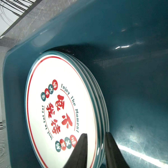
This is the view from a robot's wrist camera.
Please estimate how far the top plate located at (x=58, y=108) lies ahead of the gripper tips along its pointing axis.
roughly 72 millimeters
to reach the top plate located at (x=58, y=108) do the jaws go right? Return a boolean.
false
